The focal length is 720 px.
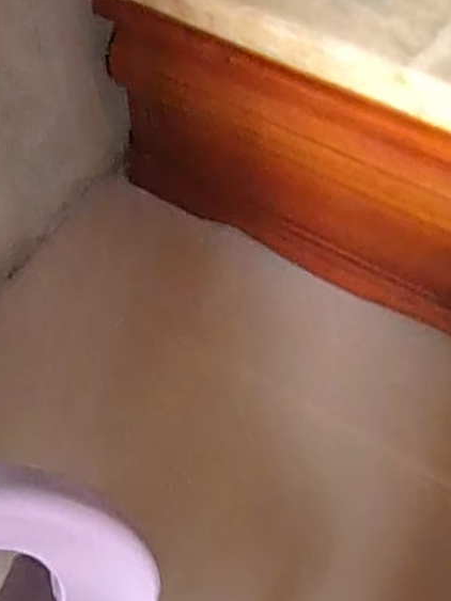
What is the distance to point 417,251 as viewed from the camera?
1.027 m

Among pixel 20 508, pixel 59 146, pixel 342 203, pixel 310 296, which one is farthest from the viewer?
pixel 310 296

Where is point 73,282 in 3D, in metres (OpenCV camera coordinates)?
(-0.280, -0.037, 1.352)

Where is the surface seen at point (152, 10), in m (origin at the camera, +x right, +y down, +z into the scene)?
(-0.101, -0.397, 0.949)

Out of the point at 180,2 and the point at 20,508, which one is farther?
the point at 180,2

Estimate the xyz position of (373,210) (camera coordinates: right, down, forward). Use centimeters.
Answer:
(21.0, -12.8, 100.9)

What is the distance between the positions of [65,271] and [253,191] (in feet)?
1.337

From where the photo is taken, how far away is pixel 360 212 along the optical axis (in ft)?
3.369

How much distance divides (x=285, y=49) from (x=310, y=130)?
0.132 meters

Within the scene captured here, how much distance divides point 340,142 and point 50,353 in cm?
69.5

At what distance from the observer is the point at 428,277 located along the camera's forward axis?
1.063 meters

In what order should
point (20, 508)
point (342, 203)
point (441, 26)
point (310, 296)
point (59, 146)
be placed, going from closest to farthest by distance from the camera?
1. point (20, 508)
2. point (441, 26)
3. point (342, 203)
4. point (59, 146)
5. point (310, 296)

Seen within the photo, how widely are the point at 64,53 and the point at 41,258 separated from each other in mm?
431

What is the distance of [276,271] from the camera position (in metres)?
1.326

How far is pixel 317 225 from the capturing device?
1107 millimetres

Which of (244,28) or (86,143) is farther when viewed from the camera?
(86,143)

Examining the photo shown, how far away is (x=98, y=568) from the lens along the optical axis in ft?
1.185

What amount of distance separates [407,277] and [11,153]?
620 millimetres

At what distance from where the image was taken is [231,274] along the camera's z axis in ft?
4.406

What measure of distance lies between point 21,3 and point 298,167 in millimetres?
436

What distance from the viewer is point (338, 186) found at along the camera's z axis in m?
1.008

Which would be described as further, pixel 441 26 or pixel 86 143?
pixel 86 143

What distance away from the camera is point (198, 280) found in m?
1.354
